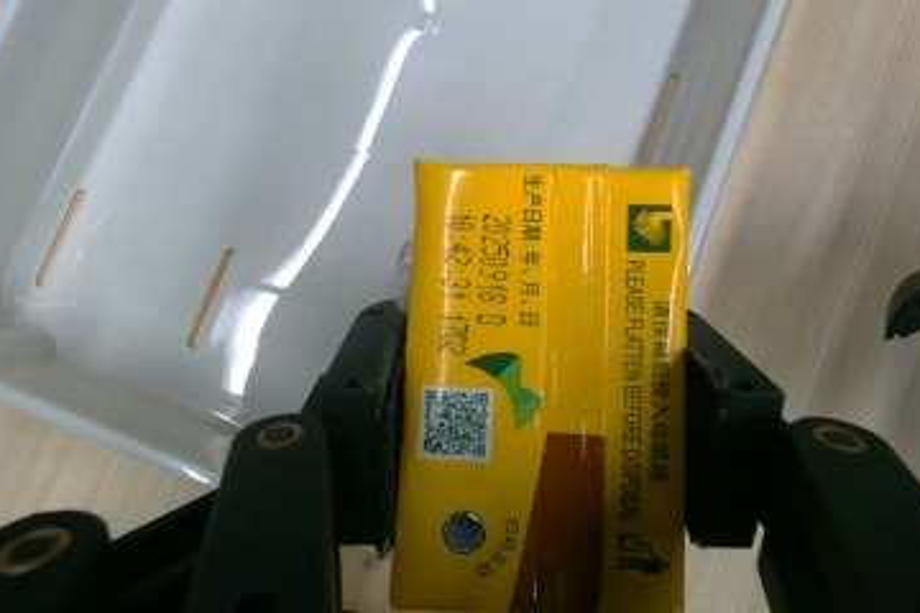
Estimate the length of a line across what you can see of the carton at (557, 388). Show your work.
Real span: about 4.0 cm
Endpoints: (405, 384), (683, 392)
Apparent span = sqrt((683 - 405)^2 + (392 - 384)^2) = 278 px
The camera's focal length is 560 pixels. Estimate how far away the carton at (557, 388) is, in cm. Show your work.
Depth = focal length * real span / apparent span = 560 * 4.0 / 278 = 8.1 cm
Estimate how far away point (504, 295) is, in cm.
8.1
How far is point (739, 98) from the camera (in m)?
0.15
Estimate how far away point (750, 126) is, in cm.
19.8
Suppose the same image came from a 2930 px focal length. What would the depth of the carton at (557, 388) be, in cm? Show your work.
Depth = focal length * real span / apparent span = 2930 * 4.0 / 278 = 42.2 cm
